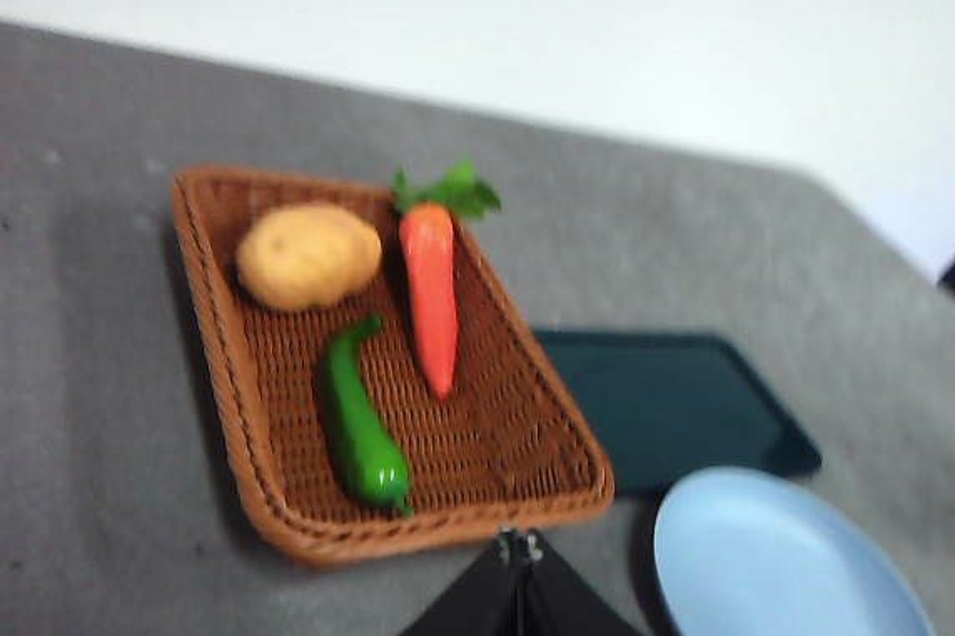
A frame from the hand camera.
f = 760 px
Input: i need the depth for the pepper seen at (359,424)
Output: 40.0 centimetres
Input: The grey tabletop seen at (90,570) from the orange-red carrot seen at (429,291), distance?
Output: 25.0 centimetres
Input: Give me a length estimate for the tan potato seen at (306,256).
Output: 8.9 centimetres
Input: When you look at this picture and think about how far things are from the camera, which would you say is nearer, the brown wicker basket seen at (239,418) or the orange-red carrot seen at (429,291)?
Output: the brown wicker basket
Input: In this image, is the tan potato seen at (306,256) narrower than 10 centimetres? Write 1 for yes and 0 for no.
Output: 1
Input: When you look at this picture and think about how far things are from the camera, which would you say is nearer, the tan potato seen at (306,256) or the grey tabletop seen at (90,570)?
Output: the grey tabletop
